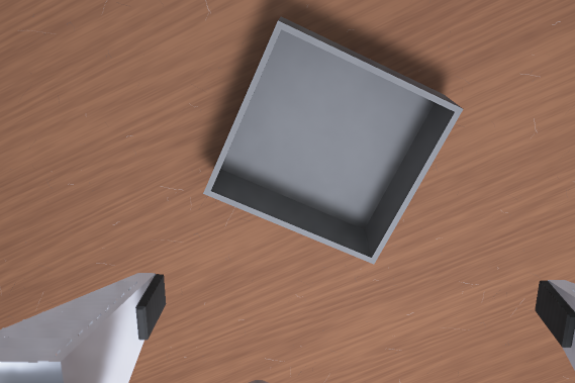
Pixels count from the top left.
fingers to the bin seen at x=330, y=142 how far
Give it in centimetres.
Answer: ~34.4 cm
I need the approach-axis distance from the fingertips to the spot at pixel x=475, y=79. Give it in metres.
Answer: ~0.345 m
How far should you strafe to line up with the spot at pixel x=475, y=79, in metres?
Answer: 0.134 m right
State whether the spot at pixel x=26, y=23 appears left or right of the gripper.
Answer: left
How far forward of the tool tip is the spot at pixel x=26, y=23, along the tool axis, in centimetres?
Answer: ~33.3 cm
